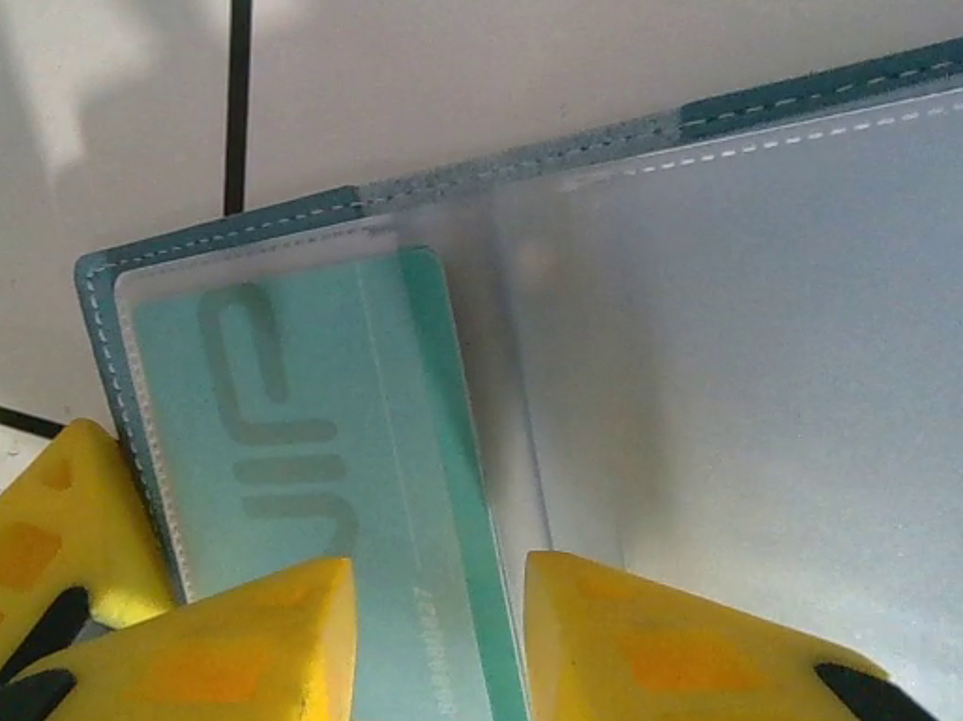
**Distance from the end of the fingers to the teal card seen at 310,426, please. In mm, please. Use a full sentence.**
The separation between the fingertips and the teal card seen at 310,426 measures 30 millimeters.

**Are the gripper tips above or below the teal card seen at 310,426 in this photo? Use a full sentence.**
In the photo, the gripper tips are below the teal card seen at 310,426.

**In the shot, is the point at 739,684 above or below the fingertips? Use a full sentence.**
In the shot, the point at 739,684 is below the fingertips.

